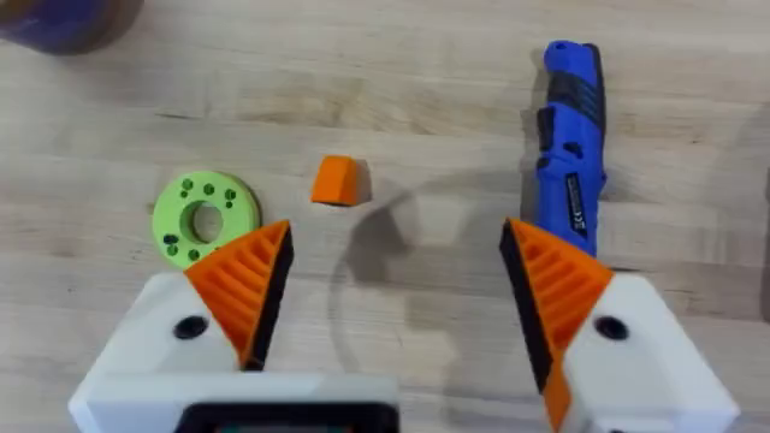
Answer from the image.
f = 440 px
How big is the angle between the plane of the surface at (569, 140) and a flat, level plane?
13°
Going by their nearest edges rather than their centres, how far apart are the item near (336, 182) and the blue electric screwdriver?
5.7 inches
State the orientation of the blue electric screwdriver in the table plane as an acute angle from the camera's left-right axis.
88°
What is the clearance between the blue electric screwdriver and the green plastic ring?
9.1 inches
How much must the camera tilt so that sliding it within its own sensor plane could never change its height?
4°
